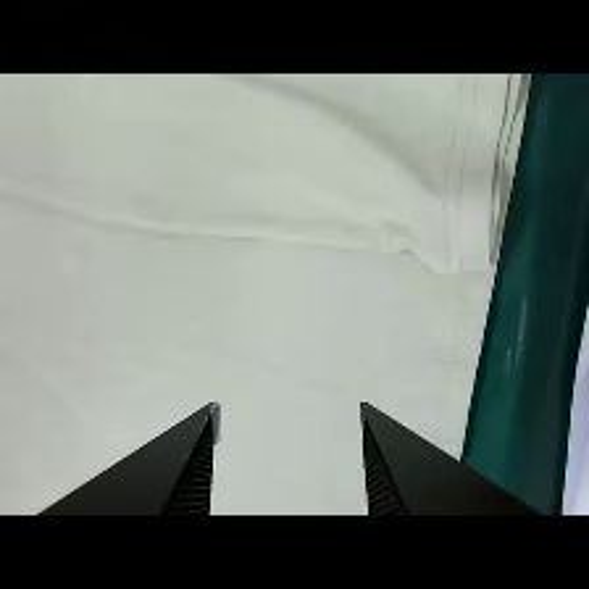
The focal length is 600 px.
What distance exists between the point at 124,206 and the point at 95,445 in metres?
0.150

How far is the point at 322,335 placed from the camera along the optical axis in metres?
0.324

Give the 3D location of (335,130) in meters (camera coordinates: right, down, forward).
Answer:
(0.039, -0.097, 0.297)

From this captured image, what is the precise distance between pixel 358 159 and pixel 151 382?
17.3 cm

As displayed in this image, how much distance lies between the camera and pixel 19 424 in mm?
392

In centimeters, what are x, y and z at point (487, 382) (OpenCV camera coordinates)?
(11.4, 2.7, 29.6)

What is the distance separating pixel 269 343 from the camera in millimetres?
333

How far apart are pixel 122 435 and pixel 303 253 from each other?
0.525 feet

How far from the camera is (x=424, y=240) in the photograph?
0.298 meters

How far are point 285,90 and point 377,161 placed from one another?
0.191ft

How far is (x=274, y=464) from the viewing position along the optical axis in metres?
0.347

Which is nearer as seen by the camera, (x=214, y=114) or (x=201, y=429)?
(x=201, y=429)

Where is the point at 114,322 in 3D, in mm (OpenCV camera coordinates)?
(-84, -3, 357)

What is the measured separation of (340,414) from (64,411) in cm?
17.4

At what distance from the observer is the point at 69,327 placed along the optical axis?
36.7cm

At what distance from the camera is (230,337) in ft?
1.112

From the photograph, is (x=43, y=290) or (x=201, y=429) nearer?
(x=201, y=429)

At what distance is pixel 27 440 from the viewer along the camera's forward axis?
39.3 centimetres

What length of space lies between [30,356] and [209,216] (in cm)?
14.9

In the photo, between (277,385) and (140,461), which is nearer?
(140,461)

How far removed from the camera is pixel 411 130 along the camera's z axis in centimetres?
28.7
